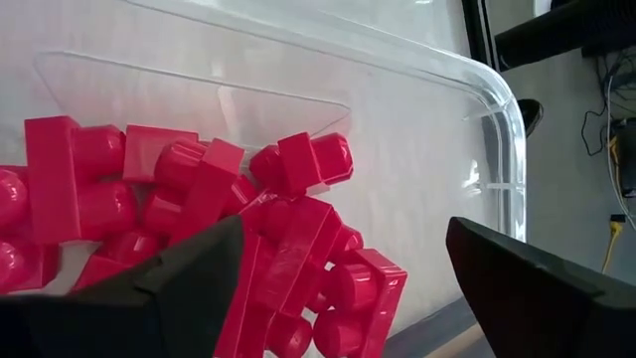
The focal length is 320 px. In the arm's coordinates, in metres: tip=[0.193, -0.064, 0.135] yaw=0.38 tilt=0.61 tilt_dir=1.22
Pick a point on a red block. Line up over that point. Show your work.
Red block: at (352, 327)
Going straight down, the gripper lands at: (267, 221)
Offset right in the picture ~ 0.042 m
Offset up in the picture ~ -0.059 m
Picture right, in the arm's axes = (cos(yaw), sin(yaw)) = (cos(0.38), sin(0.38)) = (0.929, 0.371)
Picture up, in the arm's axes = (-sin(yaw), cos(yaw)) = (-0.371, 0.929)
Move = offset right * picture right + offset up * picture up = 0.042 * (0.929, 0.371) + (-0.059) * (-0.371, 0.929) = (0.061, -0.039) m
Goal = tip + move = (0.193, -0.064) + (0.061, -0.039) = (0.254, -0.103) m
Length of the move = sqrt(0.061**2 + (-0.039)**2) = 0.072 m
Lined up to begin with (within 0.02 m)? 0.072 >= 0.02, so no
